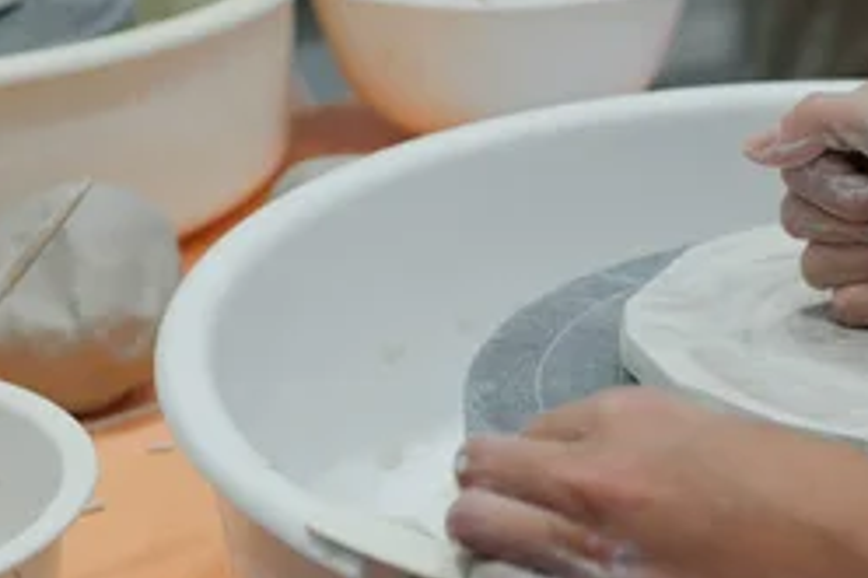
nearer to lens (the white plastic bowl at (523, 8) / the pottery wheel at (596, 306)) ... the pottery wheel
